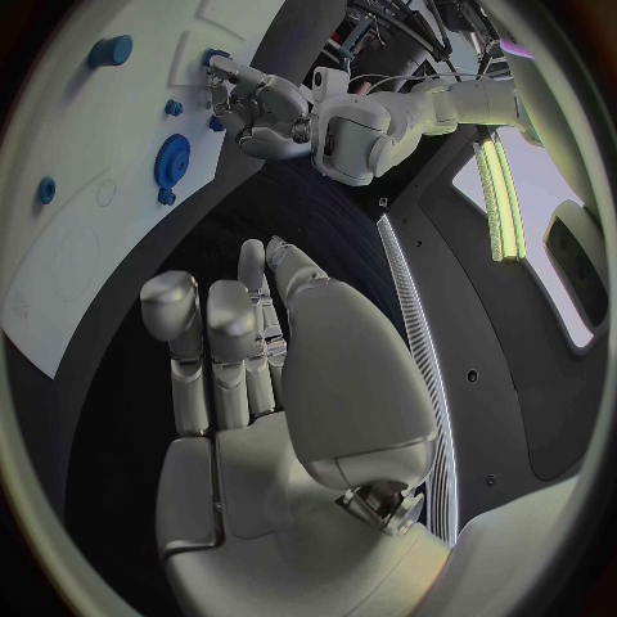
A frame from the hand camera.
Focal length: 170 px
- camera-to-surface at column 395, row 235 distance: 2.30 m
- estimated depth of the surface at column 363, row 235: 2.00 m
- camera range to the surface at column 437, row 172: 1.88 m
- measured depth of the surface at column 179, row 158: 0.15 m
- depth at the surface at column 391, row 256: 2.20 m
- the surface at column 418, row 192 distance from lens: 2.16 m
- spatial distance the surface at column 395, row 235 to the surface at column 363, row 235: 0.71 m
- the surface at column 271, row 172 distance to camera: 1.32 m
